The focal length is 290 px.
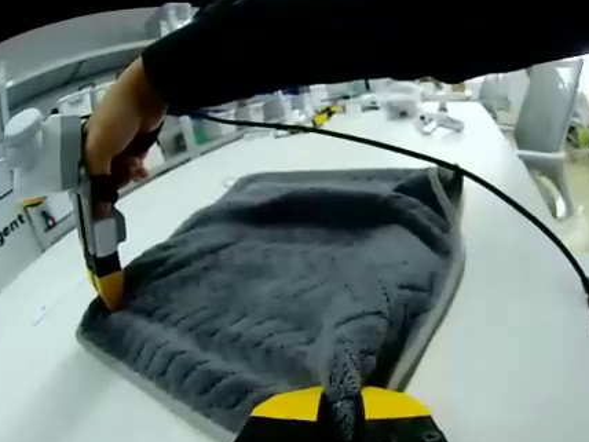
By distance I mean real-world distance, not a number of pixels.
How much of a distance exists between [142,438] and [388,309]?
161 mm

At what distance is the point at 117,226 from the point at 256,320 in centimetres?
17.3

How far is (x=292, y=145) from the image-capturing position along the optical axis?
875 mm

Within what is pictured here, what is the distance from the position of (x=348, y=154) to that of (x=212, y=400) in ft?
1.778

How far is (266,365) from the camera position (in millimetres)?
137

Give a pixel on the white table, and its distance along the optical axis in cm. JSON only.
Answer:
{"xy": [511, 289], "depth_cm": 15.1}

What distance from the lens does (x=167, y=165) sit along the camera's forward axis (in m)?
2.380

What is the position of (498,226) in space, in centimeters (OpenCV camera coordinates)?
(18.6, 0.0, 22.0)

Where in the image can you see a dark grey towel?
(291, 273)

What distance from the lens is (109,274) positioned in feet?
0.757

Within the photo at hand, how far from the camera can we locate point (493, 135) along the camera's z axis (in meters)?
0.564

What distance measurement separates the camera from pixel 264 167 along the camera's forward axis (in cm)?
66.3

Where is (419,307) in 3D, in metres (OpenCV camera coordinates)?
(0.068, 0.047, 0.145)

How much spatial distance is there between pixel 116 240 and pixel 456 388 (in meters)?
0.283

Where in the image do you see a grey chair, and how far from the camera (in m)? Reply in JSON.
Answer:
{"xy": [548, 123], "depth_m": 0.637}

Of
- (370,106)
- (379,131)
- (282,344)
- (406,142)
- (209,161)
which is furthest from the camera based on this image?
(370,106)

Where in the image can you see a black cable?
(501,194)

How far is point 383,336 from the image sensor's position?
0.397ft

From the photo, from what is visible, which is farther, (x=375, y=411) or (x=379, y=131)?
(x=379, y=131)

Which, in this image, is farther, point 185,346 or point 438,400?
point 185,346

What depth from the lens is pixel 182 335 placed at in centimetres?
17.0
